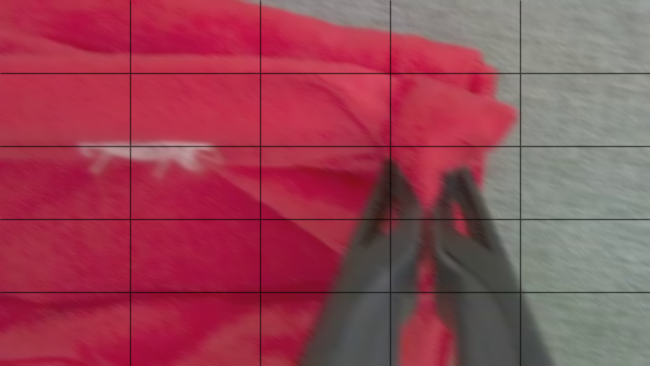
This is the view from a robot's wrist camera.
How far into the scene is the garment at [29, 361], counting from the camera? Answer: about 14.4cm
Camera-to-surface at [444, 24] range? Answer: about 12.3cm
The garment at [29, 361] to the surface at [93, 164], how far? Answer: about 4.9cm
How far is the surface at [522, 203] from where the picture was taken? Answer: about 12.4cm
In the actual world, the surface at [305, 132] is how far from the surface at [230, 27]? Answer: about 3.3cm
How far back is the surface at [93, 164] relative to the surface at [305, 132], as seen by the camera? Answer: about 2.1cm
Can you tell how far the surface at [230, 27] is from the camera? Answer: about 12.6cm
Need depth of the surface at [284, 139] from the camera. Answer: about 11.7cm
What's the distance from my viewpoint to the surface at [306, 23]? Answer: about 12.5cm
